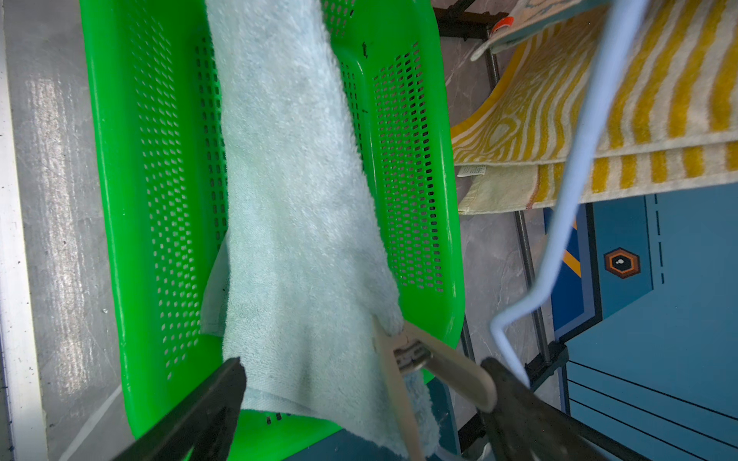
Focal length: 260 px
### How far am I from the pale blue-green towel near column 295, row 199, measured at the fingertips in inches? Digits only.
3.1

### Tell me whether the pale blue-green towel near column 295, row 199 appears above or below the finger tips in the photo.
above

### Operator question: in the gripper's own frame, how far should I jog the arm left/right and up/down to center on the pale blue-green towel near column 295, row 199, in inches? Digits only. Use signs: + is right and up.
(-1.4, 1.6)

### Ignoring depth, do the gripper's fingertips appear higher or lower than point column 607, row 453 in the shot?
higher

